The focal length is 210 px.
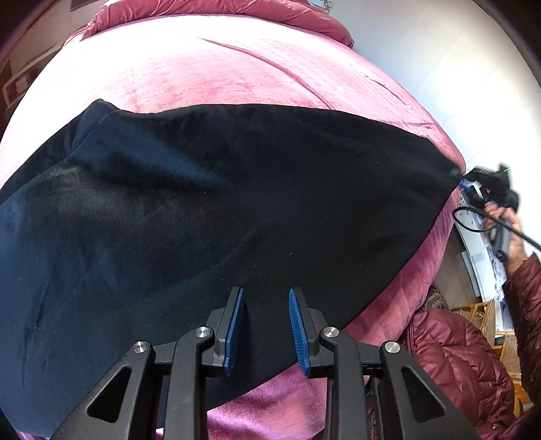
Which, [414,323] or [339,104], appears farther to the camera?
[339,104]

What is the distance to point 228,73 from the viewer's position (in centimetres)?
20.4

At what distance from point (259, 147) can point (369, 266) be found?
0.12 m

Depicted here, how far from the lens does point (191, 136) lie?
0.428 feet

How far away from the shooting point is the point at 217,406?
8.4 centimetres

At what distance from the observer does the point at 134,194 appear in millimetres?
110

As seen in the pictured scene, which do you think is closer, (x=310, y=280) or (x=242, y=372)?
(x=242, y=372)

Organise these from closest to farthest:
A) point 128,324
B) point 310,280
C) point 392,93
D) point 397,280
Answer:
point 128,324 → point 310,280 → point 397,280 → point 392,93

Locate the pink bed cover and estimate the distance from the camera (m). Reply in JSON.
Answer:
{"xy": [209, 63], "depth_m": 0.207}

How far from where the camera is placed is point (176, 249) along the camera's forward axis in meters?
0.11

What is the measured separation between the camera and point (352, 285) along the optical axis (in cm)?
13.4

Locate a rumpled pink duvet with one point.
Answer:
(215, 14)

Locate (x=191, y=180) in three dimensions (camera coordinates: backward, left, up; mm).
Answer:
(-126, 48, 36)

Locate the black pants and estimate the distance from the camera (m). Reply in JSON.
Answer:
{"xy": [209, 210], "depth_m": 0.125}

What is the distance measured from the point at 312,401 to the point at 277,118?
22.1 centimetres

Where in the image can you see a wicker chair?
(499,338)

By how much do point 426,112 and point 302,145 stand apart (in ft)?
3.32

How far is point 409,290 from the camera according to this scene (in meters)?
0.17

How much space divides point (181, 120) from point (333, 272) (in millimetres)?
154

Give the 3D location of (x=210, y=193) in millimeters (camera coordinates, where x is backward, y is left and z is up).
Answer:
(-129, 35, 27)

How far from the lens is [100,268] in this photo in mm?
91
